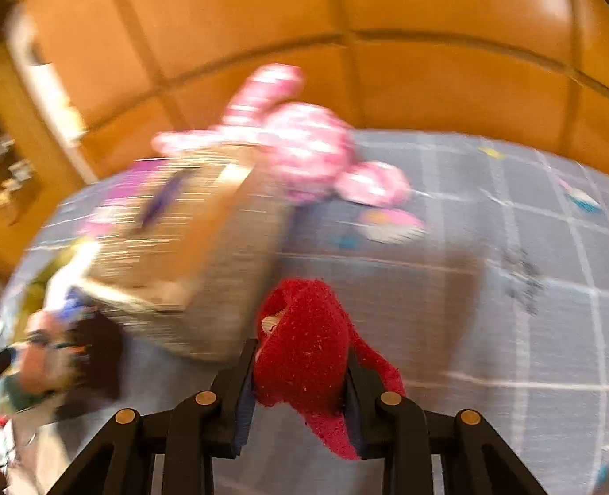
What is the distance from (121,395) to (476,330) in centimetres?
33.2

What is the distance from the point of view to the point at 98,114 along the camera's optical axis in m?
0.525

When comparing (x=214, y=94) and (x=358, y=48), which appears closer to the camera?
(x=358, y=48)

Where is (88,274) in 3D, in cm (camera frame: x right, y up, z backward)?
(-16.9, -1.6, -16.4)

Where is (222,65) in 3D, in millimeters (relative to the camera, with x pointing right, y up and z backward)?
(-147, 341, -406)

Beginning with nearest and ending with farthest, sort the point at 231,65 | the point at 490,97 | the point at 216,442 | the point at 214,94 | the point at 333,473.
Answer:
the point at 216,442 → the point at 333,473 → the point at 490,97 → the point at 231,65 → the point at 214,94

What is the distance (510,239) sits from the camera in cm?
23.0

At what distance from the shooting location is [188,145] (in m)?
0.301

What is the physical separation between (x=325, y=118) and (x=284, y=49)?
0.814 feet

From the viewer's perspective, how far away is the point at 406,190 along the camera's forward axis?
0.301 meters

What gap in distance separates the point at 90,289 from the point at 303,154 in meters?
0.211

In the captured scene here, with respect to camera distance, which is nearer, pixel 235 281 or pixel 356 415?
pixel 356 415

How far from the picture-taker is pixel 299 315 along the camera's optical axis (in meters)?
0.097

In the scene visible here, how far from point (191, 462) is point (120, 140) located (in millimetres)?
815

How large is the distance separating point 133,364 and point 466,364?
0.987ft

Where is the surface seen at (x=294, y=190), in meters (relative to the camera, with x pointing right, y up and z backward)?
(-0.011, 0.060, -0.282)

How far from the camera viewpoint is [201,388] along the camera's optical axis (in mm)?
190

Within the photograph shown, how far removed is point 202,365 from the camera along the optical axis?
20.5 cm

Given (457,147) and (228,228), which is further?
(457,147)

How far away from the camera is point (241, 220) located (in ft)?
0.617

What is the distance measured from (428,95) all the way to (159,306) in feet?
1.524

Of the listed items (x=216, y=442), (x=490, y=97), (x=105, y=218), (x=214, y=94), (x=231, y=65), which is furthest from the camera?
(x=214, y=94)

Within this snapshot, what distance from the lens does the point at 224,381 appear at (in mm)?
81
